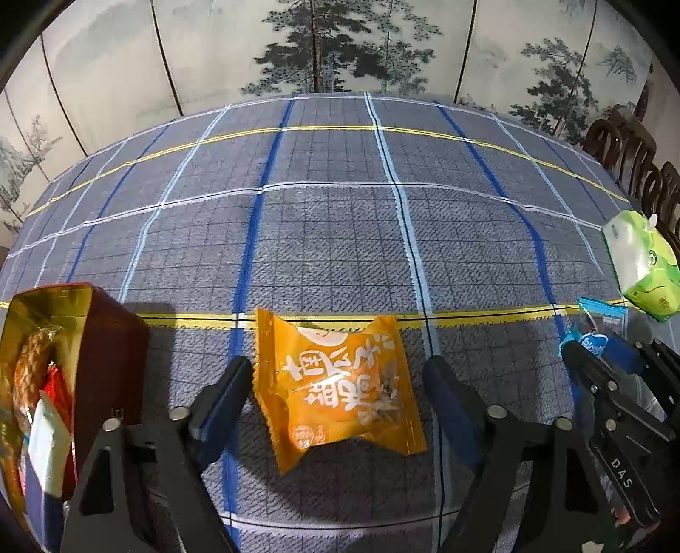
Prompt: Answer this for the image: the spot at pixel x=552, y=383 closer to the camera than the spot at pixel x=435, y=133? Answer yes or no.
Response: Yes.

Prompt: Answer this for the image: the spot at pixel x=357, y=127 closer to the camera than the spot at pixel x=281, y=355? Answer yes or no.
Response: No.

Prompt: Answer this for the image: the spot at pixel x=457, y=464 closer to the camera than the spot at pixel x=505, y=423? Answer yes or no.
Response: No.

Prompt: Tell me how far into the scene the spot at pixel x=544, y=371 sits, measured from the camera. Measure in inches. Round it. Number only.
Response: 5

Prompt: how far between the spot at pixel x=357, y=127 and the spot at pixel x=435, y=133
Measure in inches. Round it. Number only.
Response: 4

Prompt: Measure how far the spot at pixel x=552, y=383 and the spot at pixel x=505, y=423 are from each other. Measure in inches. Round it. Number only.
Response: 4

